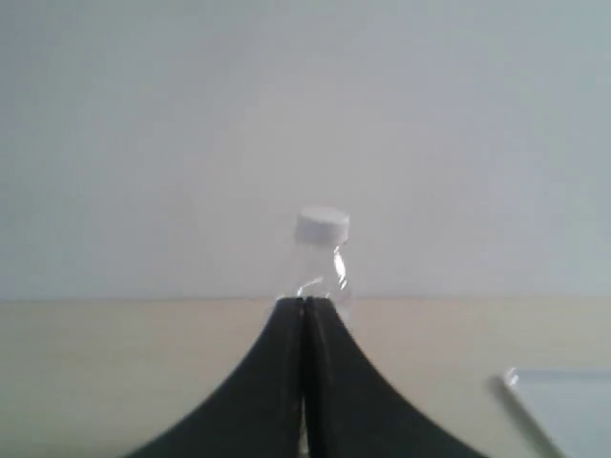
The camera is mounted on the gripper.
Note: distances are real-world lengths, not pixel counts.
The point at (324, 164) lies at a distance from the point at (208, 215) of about 18 centimetres.
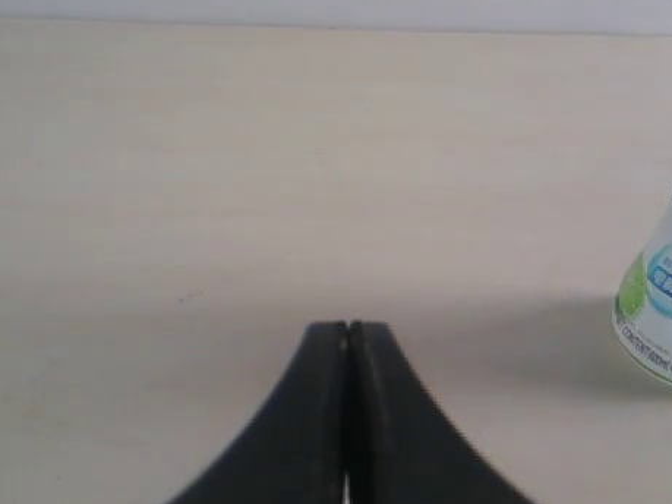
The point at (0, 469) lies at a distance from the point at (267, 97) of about 33 centimetres.
